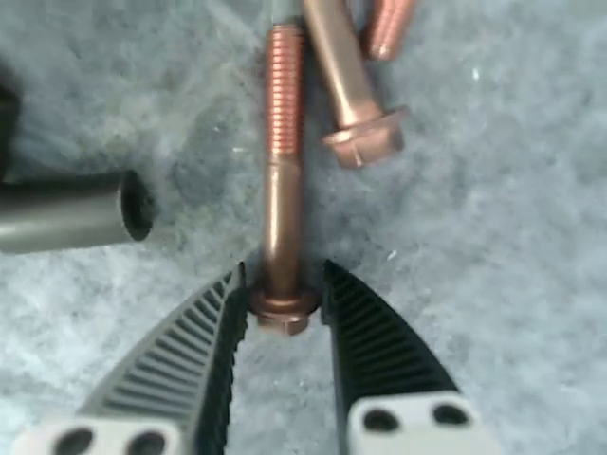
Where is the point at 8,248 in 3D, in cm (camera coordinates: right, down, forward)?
(-7.3, 0.5, 10.6)

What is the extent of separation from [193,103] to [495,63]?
0.234 feet

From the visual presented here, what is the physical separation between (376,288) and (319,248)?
0.020 meters

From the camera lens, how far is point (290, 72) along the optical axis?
0.095 m

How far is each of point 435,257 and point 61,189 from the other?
0.096 m

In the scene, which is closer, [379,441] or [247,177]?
[379,441]

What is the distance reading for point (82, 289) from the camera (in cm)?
12.3

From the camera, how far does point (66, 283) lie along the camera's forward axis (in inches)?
4.80

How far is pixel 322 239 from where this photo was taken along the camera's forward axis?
0.380 feet

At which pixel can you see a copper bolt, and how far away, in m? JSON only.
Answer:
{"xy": [283, 171], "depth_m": 0.102}

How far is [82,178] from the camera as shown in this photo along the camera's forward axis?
0.104 metres

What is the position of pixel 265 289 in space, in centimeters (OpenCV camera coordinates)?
(-1.0, 1.6, 11.2)

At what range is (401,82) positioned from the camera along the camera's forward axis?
0.101 metres

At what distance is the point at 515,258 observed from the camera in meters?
0.117

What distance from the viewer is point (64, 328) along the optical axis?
5.02 inches

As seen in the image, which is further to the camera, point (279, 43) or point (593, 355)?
point (593, 355)

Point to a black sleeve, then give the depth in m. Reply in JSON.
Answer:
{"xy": [71, 213], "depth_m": 0.100}

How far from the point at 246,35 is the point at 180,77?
0.018 metres
